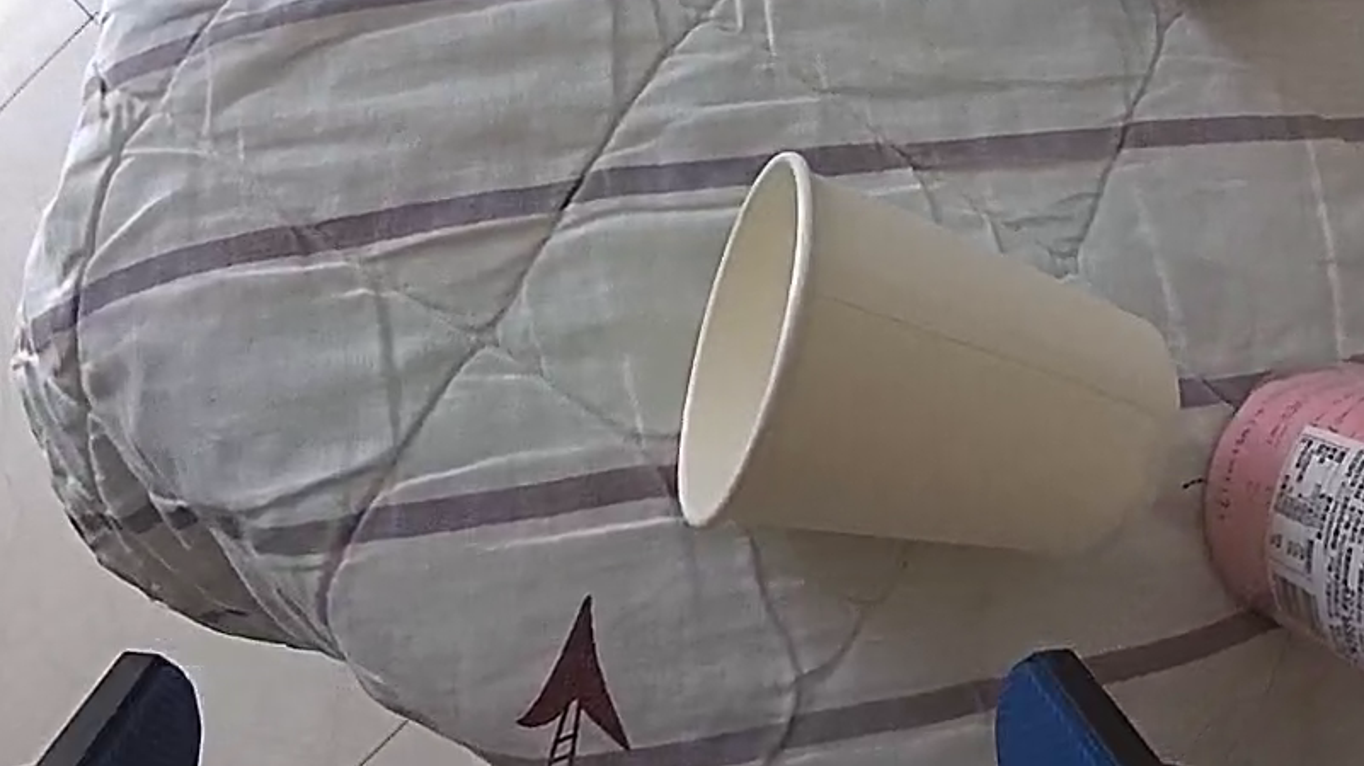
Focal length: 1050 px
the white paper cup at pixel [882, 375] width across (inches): 2
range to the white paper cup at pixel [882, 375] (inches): 7
